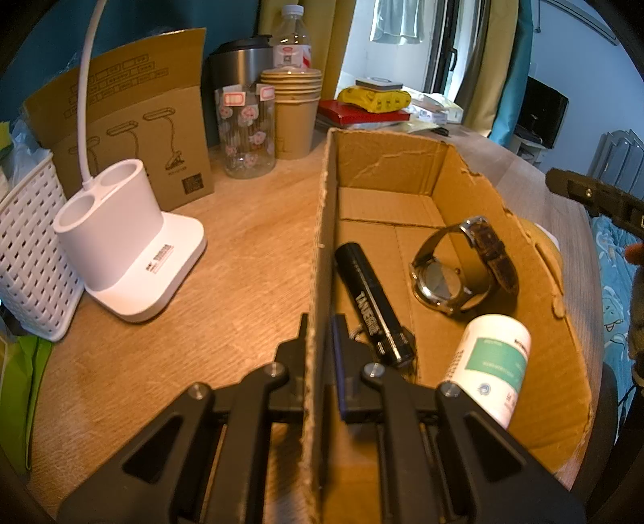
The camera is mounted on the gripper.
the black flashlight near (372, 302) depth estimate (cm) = 13.4
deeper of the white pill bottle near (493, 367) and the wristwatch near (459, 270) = wristwatch
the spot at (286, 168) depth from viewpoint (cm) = 28.3
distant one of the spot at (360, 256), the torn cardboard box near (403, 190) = torn cardboard box near (403, 190)
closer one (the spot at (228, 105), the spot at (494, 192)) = spot at (494, 192)
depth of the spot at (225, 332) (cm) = 13.9
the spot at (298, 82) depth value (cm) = 21.9
